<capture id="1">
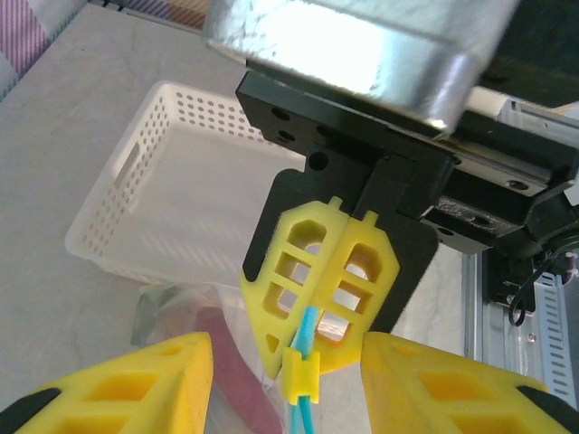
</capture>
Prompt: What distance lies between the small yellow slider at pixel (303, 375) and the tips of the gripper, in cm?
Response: 2.2

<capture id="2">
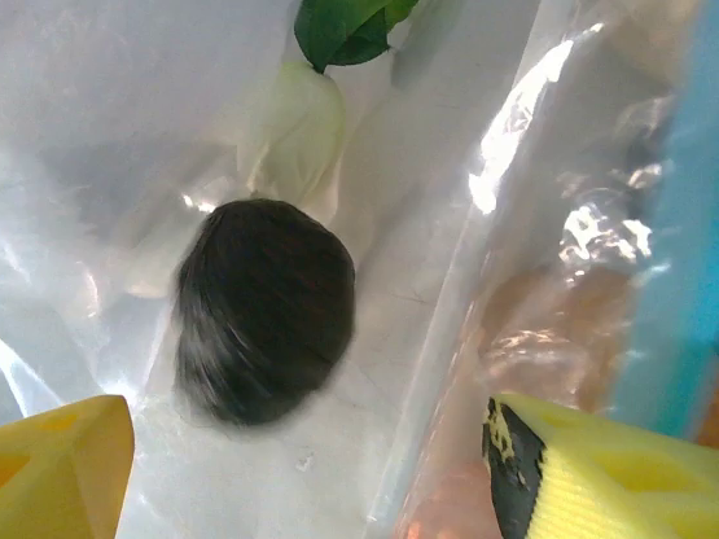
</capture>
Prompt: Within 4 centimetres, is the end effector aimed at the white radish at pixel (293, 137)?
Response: Yes

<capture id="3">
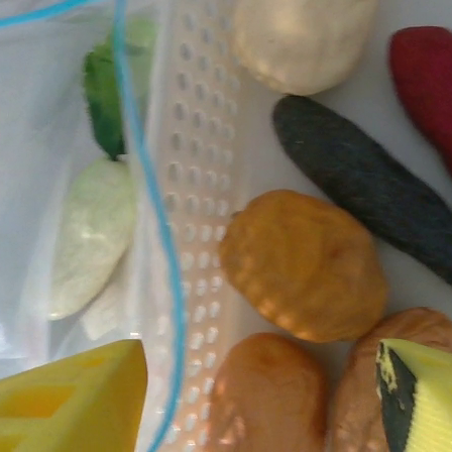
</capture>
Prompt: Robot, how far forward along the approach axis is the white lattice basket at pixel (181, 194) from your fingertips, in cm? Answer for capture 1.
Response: 37.9

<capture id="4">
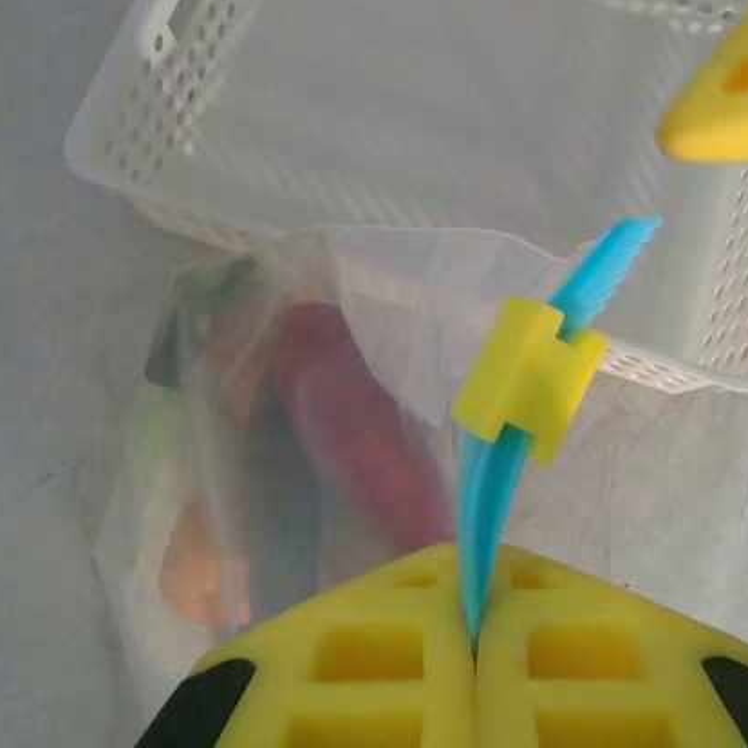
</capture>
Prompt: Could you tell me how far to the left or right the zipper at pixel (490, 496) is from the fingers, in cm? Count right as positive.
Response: 0.1

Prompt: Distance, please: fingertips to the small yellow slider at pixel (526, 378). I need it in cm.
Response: 3.9

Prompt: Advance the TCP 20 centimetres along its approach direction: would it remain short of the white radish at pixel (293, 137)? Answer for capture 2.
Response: No

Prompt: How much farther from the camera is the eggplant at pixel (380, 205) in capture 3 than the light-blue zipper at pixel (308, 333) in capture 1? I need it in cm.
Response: 7.3

